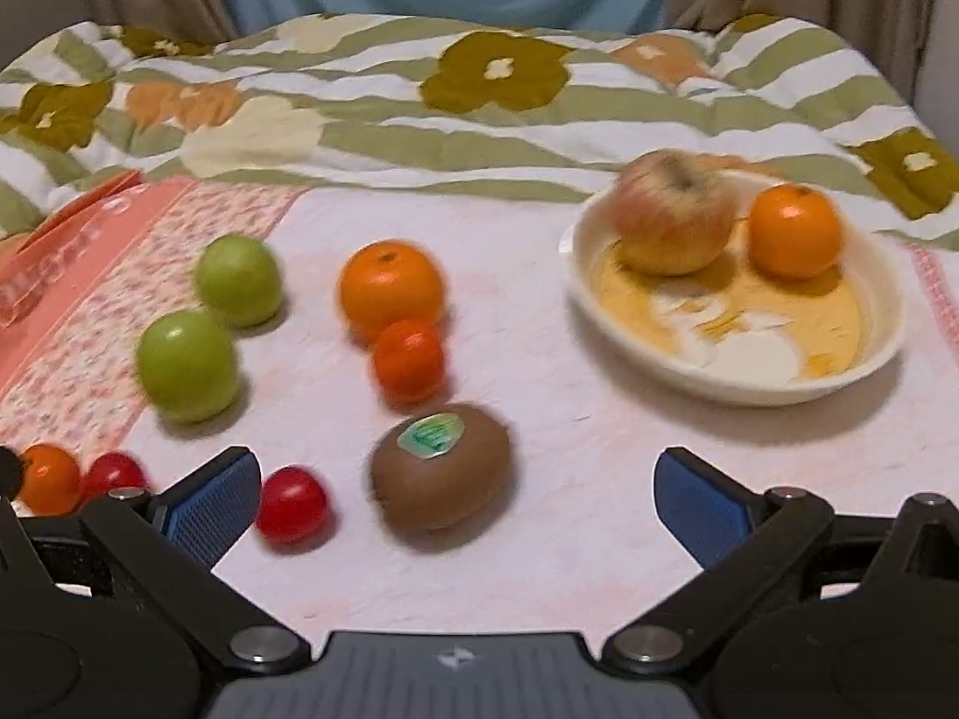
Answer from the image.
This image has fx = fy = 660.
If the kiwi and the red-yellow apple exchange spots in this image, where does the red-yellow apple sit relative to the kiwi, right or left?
Left
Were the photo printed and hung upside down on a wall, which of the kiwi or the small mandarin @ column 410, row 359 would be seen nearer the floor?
The small mandarin
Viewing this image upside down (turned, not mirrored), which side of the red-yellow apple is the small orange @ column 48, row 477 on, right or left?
Right
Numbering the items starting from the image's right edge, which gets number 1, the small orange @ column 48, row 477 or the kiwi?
The kiwi
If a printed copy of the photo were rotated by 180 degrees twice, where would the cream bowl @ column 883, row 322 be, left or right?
Right
